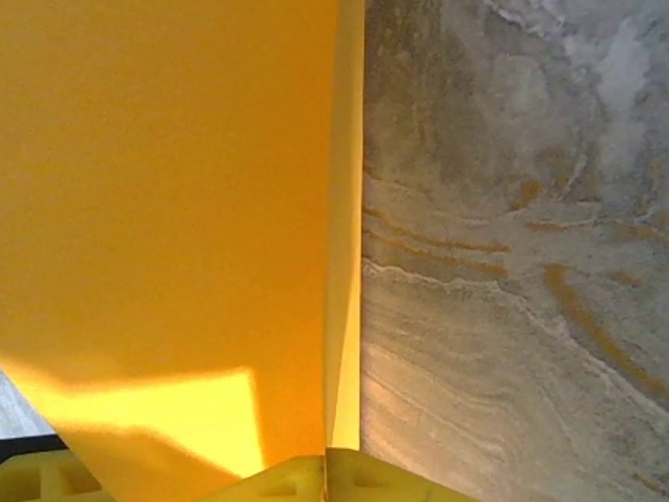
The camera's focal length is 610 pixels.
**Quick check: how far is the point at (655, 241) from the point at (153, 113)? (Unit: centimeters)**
7.5

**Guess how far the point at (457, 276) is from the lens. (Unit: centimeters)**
9.7

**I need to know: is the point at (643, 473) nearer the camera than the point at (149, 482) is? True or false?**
True.

